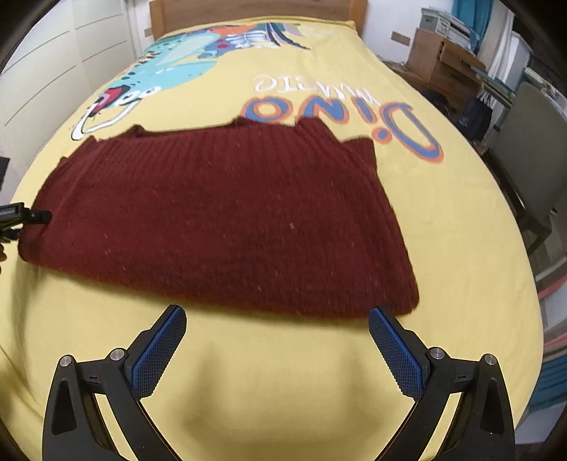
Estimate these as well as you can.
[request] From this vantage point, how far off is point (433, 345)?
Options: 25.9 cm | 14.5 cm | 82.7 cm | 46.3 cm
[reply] 14.5 cm
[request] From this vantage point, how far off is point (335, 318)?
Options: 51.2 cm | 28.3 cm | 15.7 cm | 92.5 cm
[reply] 15.7 cm
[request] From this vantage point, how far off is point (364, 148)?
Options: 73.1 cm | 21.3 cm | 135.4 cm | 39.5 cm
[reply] 21.3 cm
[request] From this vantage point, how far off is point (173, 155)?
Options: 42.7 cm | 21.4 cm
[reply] 21.4 cm
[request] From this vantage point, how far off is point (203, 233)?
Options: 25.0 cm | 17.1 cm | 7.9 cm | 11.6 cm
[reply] 17.1 cm
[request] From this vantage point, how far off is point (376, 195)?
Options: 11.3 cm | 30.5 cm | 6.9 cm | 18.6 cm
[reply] 18.6 cm
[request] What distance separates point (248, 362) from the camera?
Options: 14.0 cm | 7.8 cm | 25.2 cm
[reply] 14.0 cm
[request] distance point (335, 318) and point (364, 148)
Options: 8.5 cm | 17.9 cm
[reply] 17.9 cm
